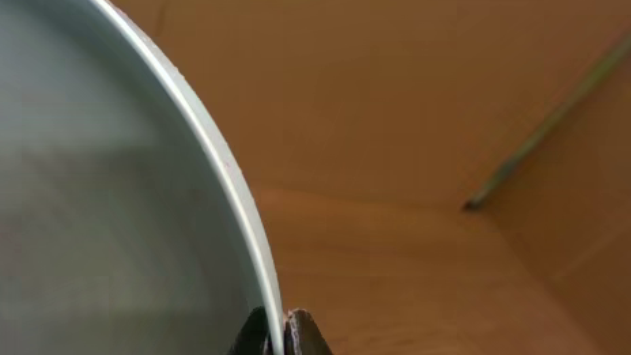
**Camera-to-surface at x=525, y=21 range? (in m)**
0.627 metres

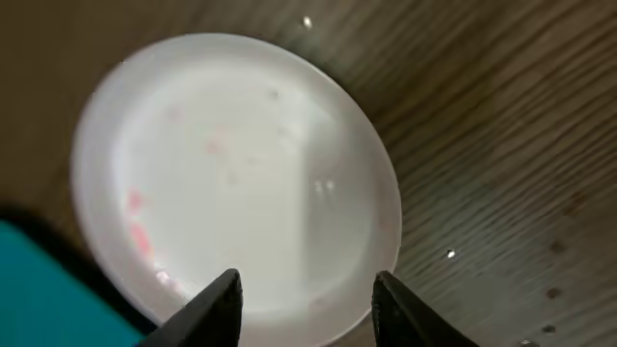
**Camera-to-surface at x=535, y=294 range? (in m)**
0.179 metres

